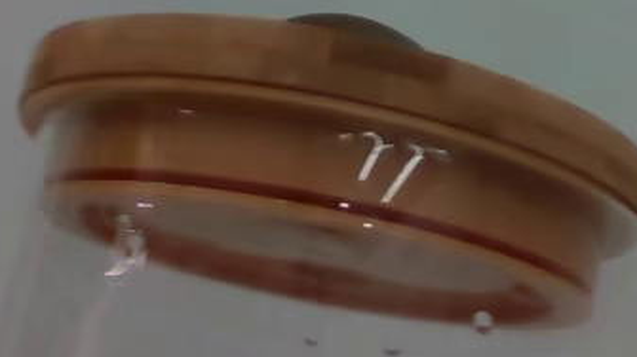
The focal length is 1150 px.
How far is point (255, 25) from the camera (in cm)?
22.9
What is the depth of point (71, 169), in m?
0.26
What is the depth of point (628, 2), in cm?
42.6
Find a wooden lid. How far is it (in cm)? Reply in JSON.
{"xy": [305, 63], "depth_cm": 22.5}
